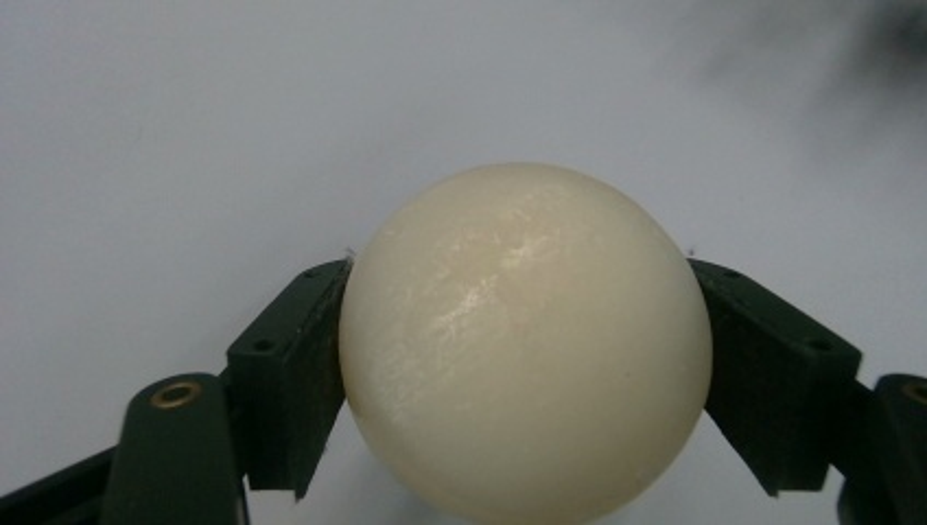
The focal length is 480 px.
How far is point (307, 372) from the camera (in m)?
0.073
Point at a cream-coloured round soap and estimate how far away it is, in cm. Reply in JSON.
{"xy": [525, 333], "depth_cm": 7.0}
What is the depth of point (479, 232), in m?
0.076
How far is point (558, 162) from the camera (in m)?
0.196
